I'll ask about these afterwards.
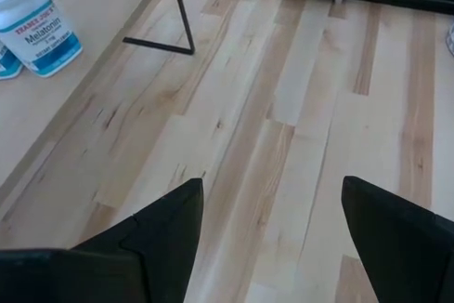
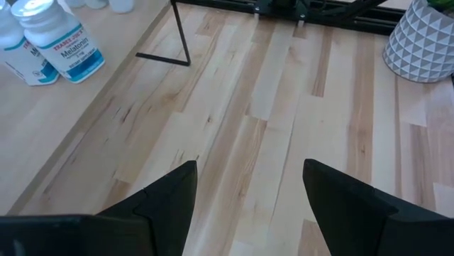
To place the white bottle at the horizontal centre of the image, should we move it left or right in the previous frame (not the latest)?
Right.
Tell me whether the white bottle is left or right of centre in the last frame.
Left.
